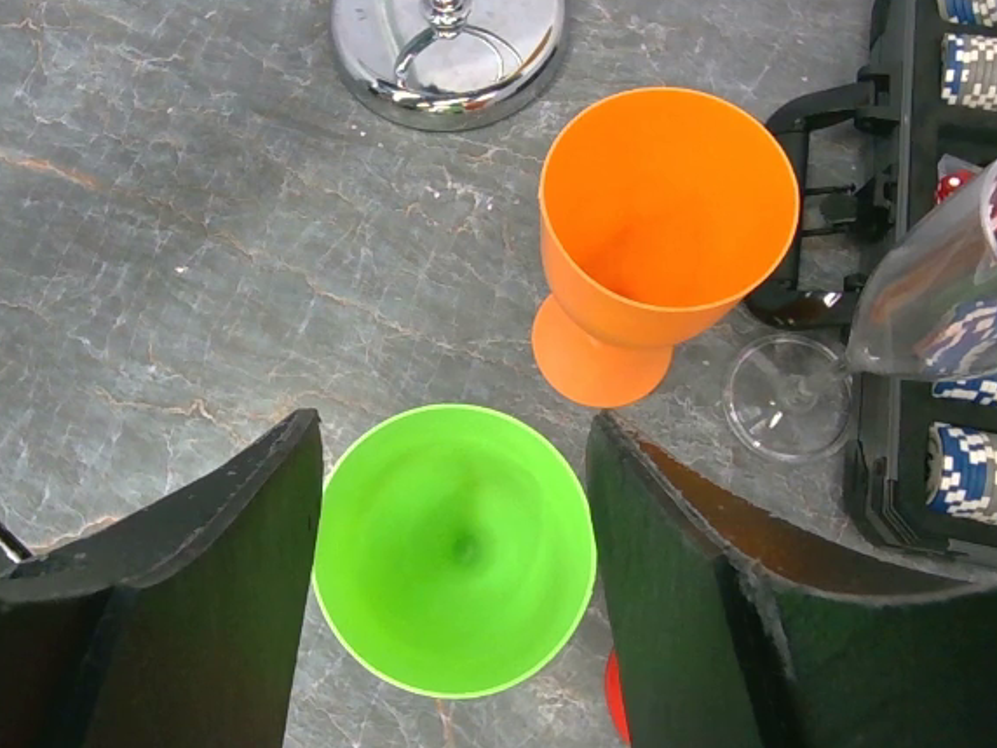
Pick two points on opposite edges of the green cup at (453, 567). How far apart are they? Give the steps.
Real span ≈ 8.2 cm
Edges: (438, 695), (474, 407)
Span in the image = √((474 - 438)² + (695 - 407)²) = 290 px
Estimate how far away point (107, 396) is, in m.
0.408
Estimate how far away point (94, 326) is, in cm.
42.0
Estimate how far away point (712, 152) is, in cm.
27.4
